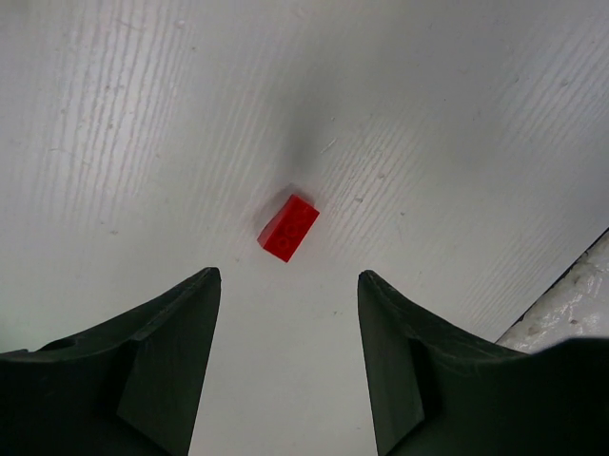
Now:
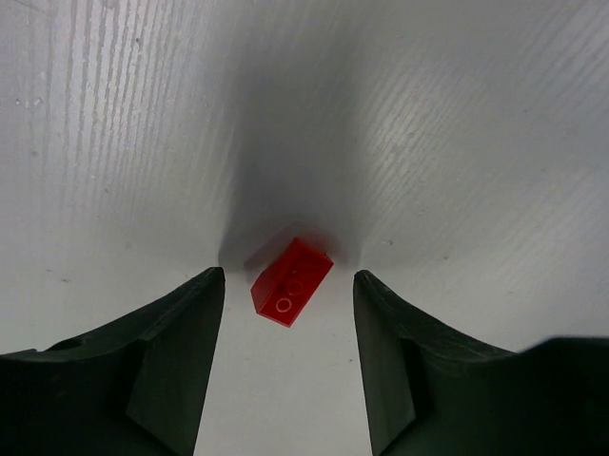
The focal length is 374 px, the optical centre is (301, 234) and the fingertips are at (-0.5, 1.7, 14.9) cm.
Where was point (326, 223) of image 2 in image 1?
[315, 184]
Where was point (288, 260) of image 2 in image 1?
[286, 211]
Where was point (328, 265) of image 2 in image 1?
[316, 214]
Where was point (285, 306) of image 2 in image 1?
[284, 244]
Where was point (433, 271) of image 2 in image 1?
[392, 223]
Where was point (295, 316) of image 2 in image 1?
[291, 253]
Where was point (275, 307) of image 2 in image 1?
[276, 244]
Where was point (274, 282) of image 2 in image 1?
[275, 225]
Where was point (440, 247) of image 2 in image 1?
[397, 205]
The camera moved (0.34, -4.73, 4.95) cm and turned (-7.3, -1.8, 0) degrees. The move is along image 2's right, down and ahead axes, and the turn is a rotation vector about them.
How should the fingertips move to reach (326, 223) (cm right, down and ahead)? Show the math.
In image 1: (315, 184)
Lens distortion: small
Corrected for the turn = (315, 184) rotated by (7.3, 1.8, 0) degrees = (327, 134)
Disparity in y = 134 - 223 = -89 px
Pixels from centre = 134 - 234 = -100 px
Depth = (focal length * move down - pixels from centre * move ahead) / disparity = (374 * (-4.73) - (-100) * 4.95) / (-89) = (-1769.02 - (-495)) / (-89) = -1274.02 / (-89) = 14.3 cm
Right of the camera = (x - centre x) * depth / focal length = (326 - 301) * 14.3 / 374 = 1.0 cm
Down from the camera = (y - centre y) * depth / focal length = (223 - 234) * 14.3 / 374 = -0.4 cm
Offset = (right, down, depth) - fingertips = (1.0, -0.4, 14.3) - (-0.5, 1.7, 14.9) = (1.5, -2.1, -0.6) cm
If I closed now, would that point be between the fingertips? maybe
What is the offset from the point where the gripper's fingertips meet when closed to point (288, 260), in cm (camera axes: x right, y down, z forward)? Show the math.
In image 1: (286, 211)
Lens distortion: small
Corrected for the turn = (286, 211) rotated by (7.3, 1.8, 0) degrees = (298, 163)
Disparity in y = 163 - 260 = -97 px
Pixels from centre = 163 - 234 = -71 px
Depth = (focal length * move down - pixels from centre * move ahead) / disparity = (374 * (-4.73) - (-71) * 4.95) / (-97) = (-1769.02 - (-351.45)) / (-97) = -1417.57 / (-97) = 14.6 cm
Right of the camera = (x - centre x) * depth / focal length = (288 - 301) * 14.6 / 374 = -0.5 cm
Down from the camera = (y - centre y) * depth / focal length = (260 - 234) * 14.6 / 374 = 1.0 cm
Offset = (right, down, depth) - fingertips = (-0.5, 1.0, 14.6) - (-0.5, 1.7, 14.9) = (0.0, -0.7, -0.3) cm
If I closed now, would that point be between the fingertips? yes
